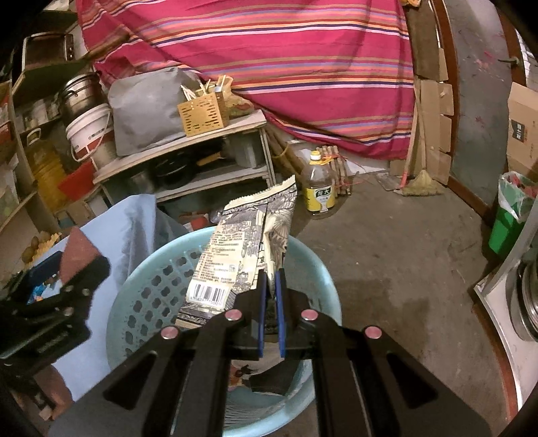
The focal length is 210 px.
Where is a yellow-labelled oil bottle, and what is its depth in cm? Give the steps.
Pixel: (318, 190)
Endpoints: (304, 184), (334, 182)
Apparent size = √((334 − 304)² + (184 − 182)²) = 30 px
Physical size ≈ 14.6 cm
Depth = focal length × physical size ÷ apparent size = 210 × 14.6 ÷ 30 = 102.2 cm
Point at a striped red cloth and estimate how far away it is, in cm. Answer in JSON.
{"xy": [328, 70], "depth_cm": 78.6}
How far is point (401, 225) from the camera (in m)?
0.875
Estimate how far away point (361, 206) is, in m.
1.045
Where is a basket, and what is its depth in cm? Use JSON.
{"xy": [202, 114], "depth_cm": 60.2}
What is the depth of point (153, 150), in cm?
66.8
